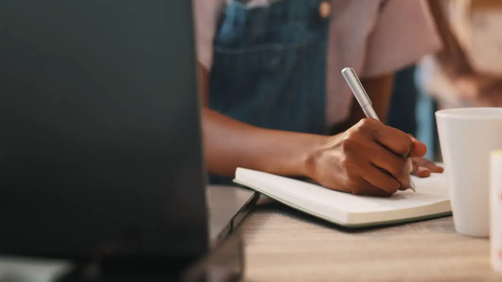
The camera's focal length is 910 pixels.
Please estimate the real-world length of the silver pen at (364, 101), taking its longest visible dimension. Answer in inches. That's around 5.5 in.
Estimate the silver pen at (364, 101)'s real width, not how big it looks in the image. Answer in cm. 1.0 cm
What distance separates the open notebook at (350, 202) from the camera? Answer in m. Depth: 0.813 m.
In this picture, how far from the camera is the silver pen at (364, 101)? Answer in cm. About 89.6 cm.
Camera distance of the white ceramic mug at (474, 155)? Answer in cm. That's 72.4 cm.
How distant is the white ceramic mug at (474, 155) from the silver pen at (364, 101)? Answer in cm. I'd say 19.3 cm.
